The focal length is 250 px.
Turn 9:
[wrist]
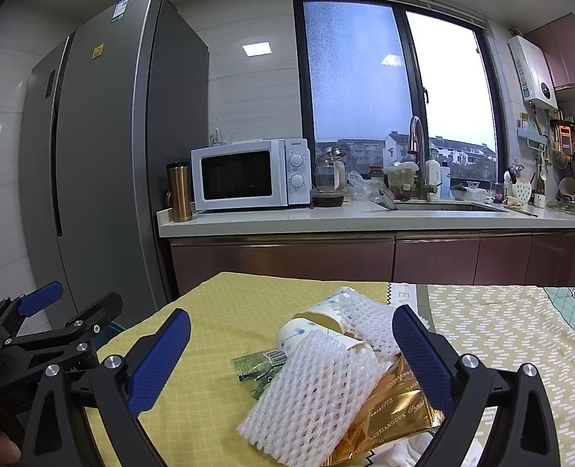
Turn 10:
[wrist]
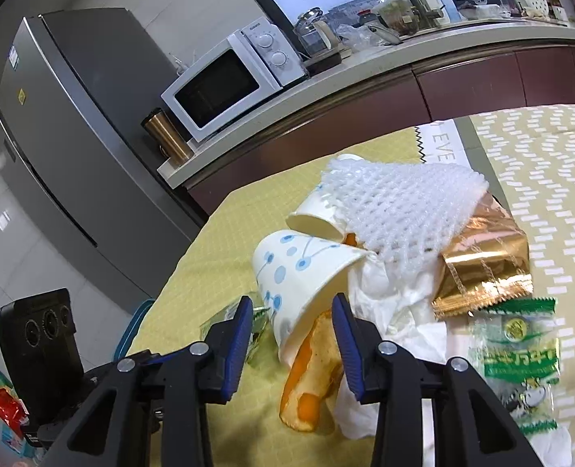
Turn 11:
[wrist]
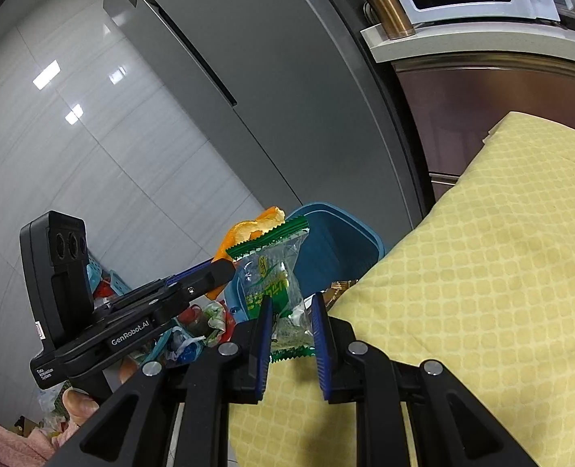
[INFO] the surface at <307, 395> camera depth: 135 mm
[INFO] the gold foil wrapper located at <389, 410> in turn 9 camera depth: 133 mm
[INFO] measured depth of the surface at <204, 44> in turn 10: 845 mm
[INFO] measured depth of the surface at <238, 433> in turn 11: 135 mm
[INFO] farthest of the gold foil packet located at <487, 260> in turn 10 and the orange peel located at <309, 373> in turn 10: the orange peel
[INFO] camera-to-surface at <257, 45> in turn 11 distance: 483 mm
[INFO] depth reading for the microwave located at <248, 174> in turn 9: 894 mm
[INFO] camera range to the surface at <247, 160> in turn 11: 1049 mm
